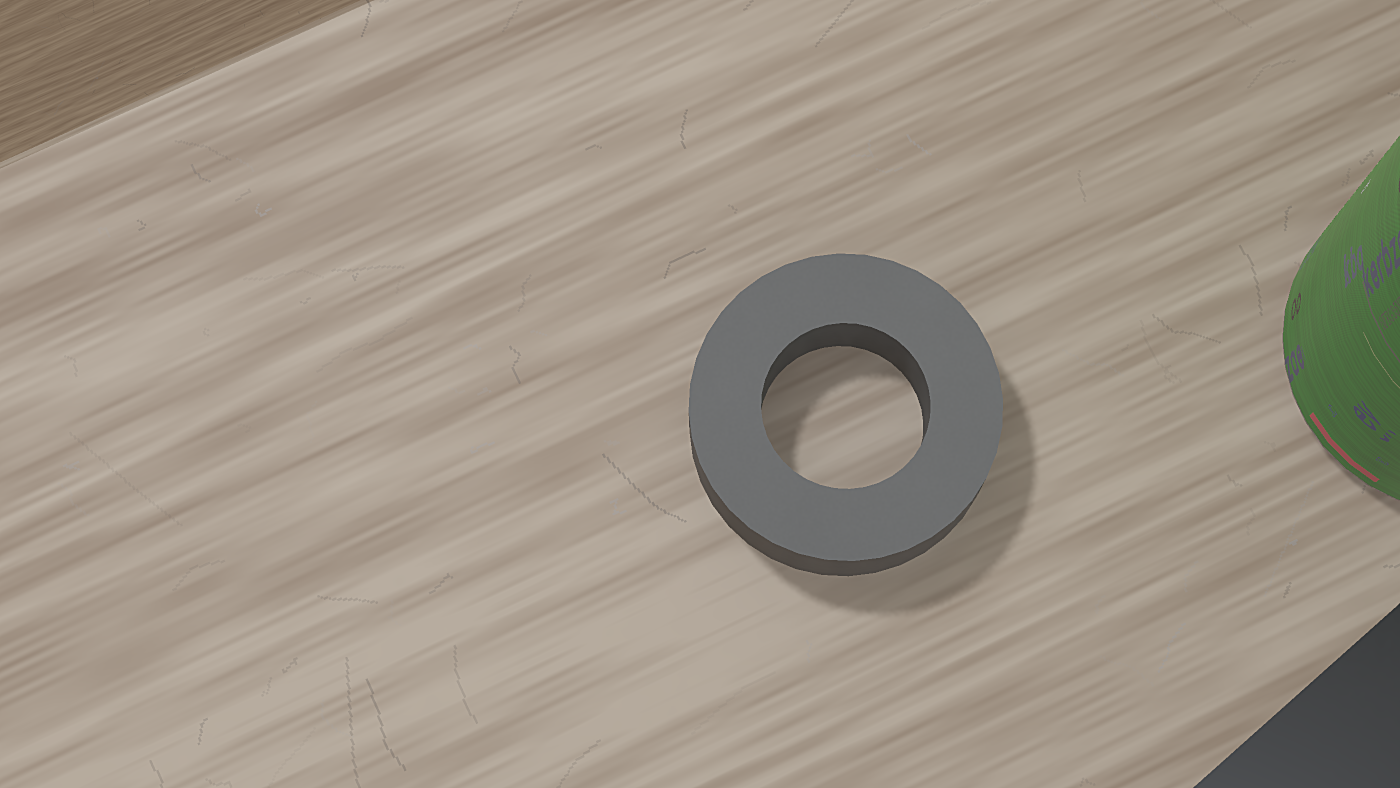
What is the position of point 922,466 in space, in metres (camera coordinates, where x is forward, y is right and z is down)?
(0.520, 0.042, 0.014)

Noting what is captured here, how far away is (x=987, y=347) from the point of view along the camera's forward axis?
524 millimetres

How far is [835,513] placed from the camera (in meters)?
0.518

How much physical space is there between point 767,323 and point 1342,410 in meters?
0.108

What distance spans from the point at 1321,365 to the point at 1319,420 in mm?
19

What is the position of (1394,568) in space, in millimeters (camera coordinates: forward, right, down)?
(534, 134, 34)

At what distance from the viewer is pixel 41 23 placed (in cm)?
137.0

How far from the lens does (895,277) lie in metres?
0.527

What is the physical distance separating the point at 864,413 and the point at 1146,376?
5.6 centimetres

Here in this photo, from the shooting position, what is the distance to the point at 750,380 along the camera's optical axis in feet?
1.717

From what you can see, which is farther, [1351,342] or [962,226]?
[962,226]

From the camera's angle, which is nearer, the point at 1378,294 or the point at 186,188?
the point at 1378,294

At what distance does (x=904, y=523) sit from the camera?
1.697ft

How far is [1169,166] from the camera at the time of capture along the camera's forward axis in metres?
0.552

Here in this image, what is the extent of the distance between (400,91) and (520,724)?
0.129 meters

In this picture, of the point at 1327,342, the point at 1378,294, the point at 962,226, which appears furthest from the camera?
the point at 962,226

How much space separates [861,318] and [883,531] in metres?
0.041

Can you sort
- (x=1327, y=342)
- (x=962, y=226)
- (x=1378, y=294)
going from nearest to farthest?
1. (x=1378, y=294)
2. (x=1327, y=342)
3. (x=962, y=226)

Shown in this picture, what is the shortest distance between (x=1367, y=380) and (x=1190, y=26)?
0.329ft

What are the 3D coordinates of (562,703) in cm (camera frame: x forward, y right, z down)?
(52.9, -2.6, 5.9)

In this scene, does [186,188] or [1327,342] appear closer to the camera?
[1327,342]

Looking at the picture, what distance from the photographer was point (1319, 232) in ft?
1.800

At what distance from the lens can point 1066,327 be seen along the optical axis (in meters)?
0.545
